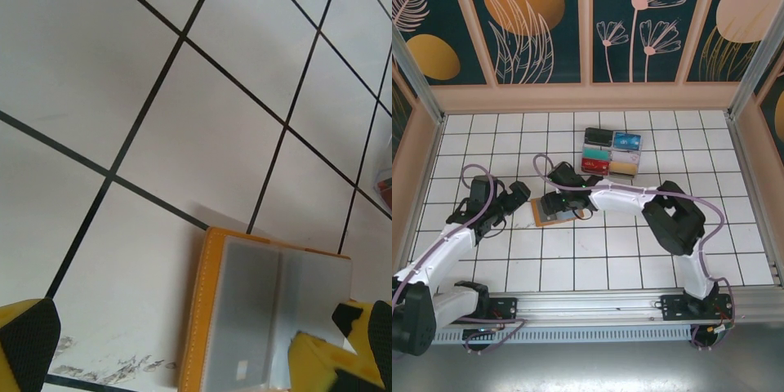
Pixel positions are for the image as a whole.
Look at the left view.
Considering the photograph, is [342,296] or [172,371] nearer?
[172,371]

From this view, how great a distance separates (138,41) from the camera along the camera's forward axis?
185 millimetres

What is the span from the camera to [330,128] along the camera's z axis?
272 millimetres

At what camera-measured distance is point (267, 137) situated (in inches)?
9.18

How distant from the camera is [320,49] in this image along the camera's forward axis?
27.1 centimetres

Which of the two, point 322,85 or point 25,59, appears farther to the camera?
point 322,85

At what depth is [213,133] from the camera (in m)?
0.209

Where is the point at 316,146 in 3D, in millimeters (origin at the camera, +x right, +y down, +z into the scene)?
(99, -41, 261)

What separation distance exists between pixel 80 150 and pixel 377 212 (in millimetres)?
274

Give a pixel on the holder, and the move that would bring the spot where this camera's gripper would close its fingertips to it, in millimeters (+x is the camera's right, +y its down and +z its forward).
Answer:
(268, 319), offset (42, 47, 116)

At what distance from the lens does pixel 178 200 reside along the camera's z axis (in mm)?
193

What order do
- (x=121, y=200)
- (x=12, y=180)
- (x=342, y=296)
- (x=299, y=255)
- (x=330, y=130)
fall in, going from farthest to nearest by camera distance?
(x=330, y=130)
(x=342, y=296)
(x=299, y=255)
(x=121, y=200)
(x=12, y=180)

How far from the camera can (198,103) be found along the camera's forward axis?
0.204 m

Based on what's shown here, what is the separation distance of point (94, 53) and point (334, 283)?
230 mm

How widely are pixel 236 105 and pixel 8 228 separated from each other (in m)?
0.154

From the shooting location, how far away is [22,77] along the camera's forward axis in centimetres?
15.4

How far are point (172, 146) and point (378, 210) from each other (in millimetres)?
225

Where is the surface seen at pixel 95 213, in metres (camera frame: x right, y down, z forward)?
(-0.052, 0.009, 0.168)
